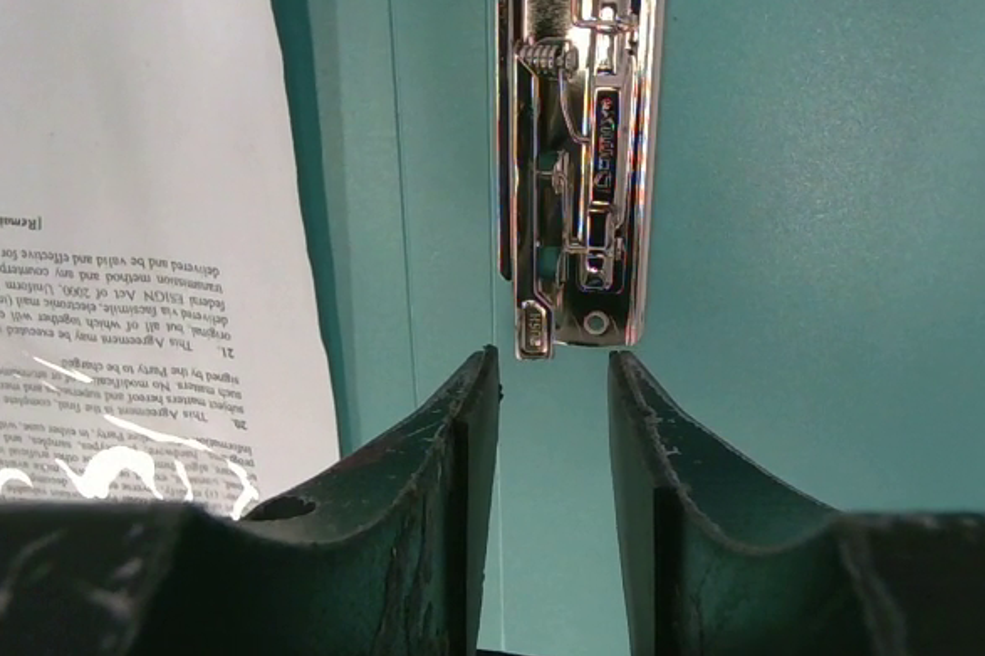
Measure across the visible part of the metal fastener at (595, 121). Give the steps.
Real span ≈ 3.4 cm
Endpoints: (497, 121), (656, 121)
Span in pixels = 656 - 497 = 159 px
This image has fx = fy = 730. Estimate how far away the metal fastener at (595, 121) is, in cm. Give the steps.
Depth = focal length · real span / span in pixels = 730 · 3.4 / 159 = 15.6 cm
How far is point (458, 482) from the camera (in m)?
0.09
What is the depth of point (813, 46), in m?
0.15
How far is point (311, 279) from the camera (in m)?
0.17
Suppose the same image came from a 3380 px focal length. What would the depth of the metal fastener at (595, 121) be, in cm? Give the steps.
Depth = focal length · real span / span in pixels = 3380 · 3.4 / 159 = 72.3 cm
